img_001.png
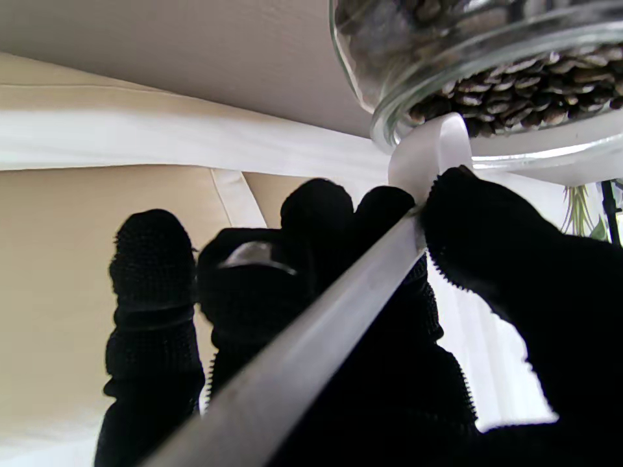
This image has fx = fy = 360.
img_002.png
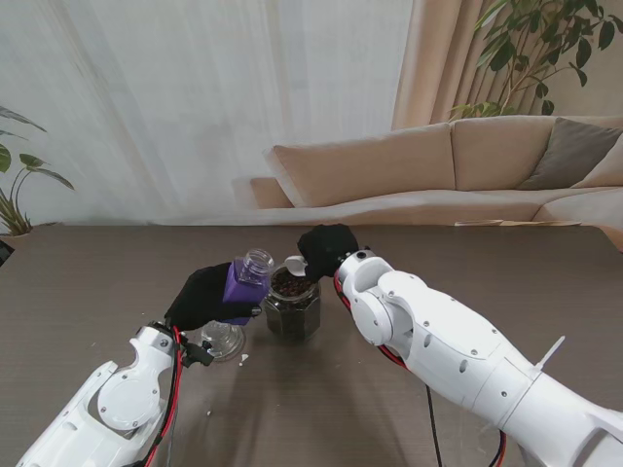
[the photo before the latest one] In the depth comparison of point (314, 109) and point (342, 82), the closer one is point (342, 82).
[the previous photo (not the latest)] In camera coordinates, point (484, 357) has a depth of 47.9 cm.
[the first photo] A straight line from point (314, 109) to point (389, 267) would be 34.2 cm long.
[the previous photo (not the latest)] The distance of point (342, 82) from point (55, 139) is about 25.1 cm.
